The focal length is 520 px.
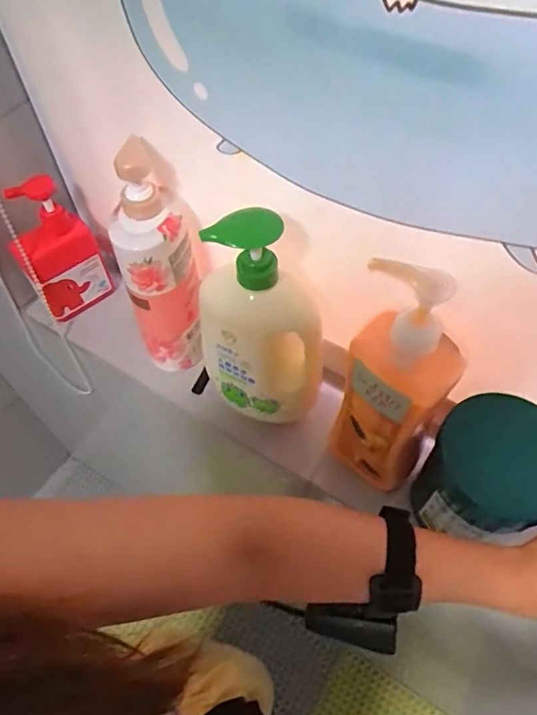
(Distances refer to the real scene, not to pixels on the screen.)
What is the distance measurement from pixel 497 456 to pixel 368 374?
13.9 centimetres

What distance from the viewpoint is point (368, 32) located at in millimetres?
281

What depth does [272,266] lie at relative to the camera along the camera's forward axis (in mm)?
419

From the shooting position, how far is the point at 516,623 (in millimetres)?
1152

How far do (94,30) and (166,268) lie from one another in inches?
13.40

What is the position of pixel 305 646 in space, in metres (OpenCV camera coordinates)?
(0.092, 0.708, 1.278)

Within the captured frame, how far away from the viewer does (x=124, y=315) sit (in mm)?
726

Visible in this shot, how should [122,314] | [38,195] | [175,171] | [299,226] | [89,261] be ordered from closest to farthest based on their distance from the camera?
[299,226] → [175,171] → [38,195] → [89,261] → [122,314]

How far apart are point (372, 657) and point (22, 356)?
1.07 metres

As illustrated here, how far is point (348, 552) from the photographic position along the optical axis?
361 millimetres

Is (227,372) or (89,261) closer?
(227,372)

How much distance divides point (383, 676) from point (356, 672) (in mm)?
63

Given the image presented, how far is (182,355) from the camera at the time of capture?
60.9cm

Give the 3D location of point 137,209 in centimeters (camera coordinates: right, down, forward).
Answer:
(-12.0, -13.6, 47.1)

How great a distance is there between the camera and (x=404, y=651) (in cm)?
120.9

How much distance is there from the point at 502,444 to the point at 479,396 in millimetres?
46

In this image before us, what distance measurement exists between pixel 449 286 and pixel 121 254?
294 millimetres

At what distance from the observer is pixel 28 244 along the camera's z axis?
0.61 meters

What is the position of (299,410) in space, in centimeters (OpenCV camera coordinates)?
(3.3, 5.7, 55.7)

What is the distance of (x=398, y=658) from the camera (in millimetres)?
1207

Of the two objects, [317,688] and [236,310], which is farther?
[317,688]

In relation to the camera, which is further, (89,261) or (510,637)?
(510,637)

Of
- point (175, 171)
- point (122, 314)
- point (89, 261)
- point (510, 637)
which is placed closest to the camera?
point (175, 171)
